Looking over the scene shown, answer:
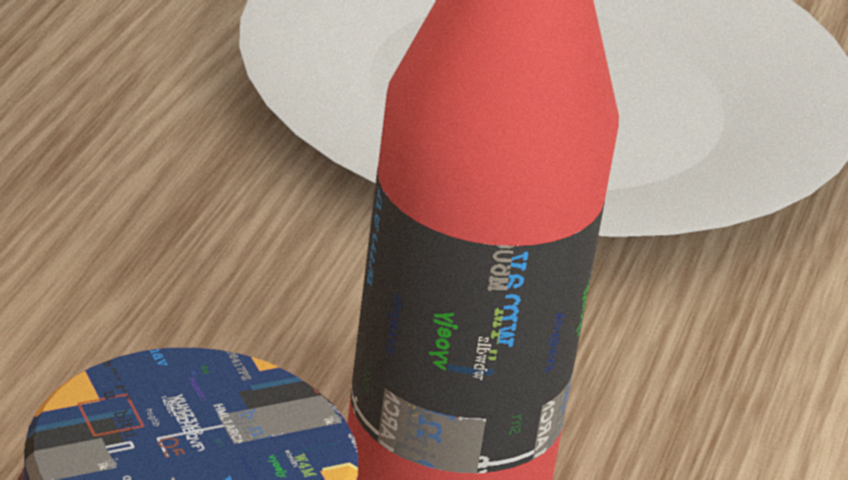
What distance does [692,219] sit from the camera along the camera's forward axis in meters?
0.78

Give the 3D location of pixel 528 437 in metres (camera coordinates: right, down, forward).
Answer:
(0.028, 0.053, 0.625)

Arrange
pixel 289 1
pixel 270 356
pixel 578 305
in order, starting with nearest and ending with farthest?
pixel 578 305, pixel 270 356, pixel 289 1

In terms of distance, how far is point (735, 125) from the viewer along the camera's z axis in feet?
2.81

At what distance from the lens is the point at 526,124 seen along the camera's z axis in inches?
22.29

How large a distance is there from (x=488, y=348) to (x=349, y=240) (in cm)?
18.5

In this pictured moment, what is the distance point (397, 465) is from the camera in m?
0.63

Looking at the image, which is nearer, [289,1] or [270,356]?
[270,356]

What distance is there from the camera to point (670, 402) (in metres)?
0.72

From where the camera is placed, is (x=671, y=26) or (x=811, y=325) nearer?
(x=811, y=325)

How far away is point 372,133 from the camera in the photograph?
32.18 inches

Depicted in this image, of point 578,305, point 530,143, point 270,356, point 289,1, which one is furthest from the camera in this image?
point 289,1

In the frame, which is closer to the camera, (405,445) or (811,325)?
(405,445)

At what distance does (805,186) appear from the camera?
0.80 meters

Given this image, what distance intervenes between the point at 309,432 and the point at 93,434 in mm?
47

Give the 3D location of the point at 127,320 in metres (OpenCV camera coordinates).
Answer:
(-0.093, 0.025, 0.729)

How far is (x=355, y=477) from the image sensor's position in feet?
1.65

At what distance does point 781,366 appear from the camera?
29.41 inches

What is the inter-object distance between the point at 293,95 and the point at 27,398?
6.95 inches

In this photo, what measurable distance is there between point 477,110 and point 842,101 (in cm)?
32.3

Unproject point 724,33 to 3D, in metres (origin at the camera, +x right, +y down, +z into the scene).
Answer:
(0.117, -0.080, 0.904)

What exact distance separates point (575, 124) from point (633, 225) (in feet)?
0.67

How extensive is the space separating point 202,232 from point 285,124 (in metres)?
0.08
